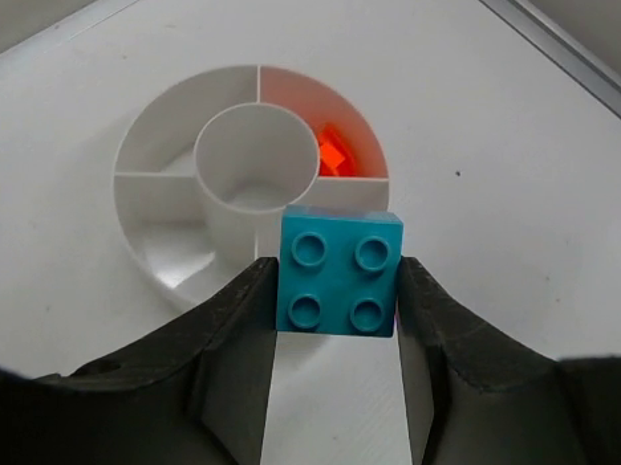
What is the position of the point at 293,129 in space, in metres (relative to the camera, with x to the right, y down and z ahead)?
(-0.008, -0.055, 0.274)

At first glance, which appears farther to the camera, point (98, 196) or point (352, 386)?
point (98, 196)

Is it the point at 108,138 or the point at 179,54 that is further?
the point at 179,54

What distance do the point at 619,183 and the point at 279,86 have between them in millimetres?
305

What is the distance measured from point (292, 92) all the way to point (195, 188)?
86 millimetres

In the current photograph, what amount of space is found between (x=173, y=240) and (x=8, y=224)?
107 mm

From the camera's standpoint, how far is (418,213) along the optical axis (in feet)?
1.275

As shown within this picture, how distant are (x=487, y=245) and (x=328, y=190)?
16.2cm

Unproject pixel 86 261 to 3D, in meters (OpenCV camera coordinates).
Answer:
(-0.145, 0.019, 0.352)

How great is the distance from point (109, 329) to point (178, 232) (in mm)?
73

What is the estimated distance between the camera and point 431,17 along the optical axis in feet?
1.501

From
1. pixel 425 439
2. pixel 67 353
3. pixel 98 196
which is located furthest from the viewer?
pixel 98 196

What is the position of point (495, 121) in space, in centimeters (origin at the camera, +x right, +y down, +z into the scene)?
(15.7, -9.5, 42.6)

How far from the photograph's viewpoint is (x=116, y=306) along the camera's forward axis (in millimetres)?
344

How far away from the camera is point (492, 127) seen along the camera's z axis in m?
0.424

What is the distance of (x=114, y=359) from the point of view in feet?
0.269

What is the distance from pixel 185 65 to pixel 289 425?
278 millimetres

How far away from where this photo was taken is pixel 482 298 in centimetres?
37.1

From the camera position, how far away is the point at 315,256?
0.449 ft

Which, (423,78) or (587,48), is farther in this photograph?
(587,48)

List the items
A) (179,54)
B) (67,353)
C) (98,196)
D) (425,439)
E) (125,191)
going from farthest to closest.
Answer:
(179,54) → (98,196) → (67,353) → (125,191) → (425,439)

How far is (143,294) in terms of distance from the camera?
13.70 inches

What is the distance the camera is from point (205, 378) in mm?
78
